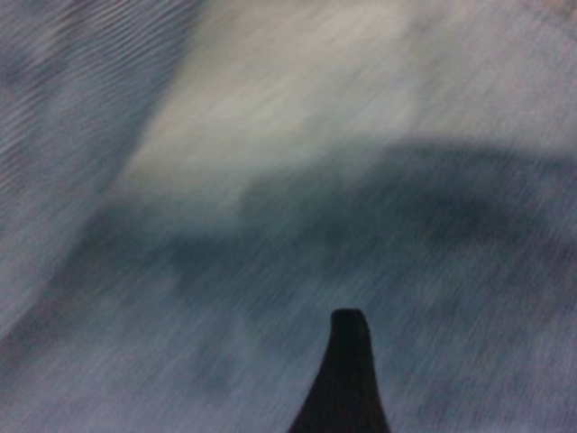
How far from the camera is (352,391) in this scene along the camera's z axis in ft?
0.301

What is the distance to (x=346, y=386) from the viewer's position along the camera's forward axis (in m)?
0.093

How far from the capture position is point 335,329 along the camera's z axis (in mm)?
114

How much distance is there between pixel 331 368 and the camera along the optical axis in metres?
0.099

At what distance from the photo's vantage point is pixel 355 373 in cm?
9.7

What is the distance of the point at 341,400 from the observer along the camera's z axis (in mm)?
89

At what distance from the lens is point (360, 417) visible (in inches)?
3.34
